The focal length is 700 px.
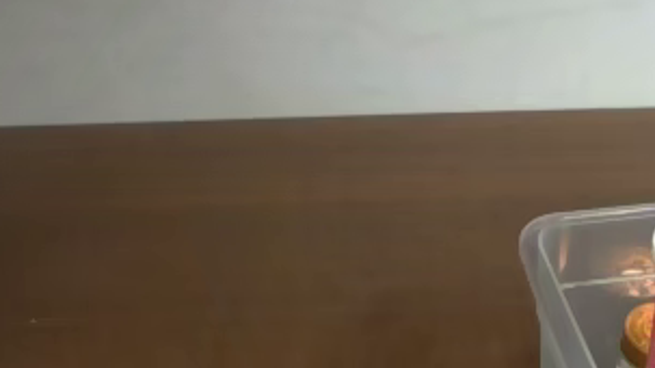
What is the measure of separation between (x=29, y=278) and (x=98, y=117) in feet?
0.769

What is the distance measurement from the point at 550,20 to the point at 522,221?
211 millimetres

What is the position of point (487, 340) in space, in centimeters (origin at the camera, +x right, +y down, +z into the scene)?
(8.4, 8.2, 35.7)

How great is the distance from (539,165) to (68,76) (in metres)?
0.406

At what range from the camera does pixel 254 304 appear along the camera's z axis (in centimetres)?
41.1

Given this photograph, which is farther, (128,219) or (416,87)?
(416,87)

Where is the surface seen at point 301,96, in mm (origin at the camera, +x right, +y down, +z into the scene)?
(-20, -76, 631)

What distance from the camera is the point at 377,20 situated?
0.593m

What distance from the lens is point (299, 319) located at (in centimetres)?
39.4

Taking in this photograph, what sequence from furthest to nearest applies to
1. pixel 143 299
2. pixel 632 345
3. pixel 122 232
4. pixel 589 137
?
pixel 589 137 > pixel 122 232 > pixel 143 299 > pixel 632 345

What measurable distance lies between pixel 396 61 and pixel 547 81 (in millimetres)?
133

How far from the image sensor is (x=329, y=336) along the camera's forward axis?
378 millimetres

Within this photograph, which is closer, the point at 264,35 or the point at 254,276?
the point at 254,276

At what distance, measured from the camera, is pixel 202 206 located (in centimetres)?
51.7

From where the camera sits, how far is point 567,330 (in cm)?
22.3

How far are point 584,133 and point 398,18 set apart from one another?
0.599 ft

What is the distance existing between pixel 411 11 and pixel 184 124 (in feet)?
0.729

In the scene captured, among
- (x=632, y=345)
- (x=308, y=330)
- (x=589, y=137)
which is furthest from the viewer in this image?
(x=589, y=137)

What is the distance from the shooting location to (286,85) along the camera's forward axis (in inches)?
24.76

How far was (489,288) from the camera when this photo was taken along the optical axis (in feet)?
1.297

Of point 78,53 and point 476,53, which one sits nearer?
point 476,53

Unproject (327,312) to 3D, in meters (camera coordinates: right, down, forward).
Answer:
(0.001, 0.072, 0.397)

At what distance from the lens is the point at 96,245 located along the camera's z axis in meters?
0.485
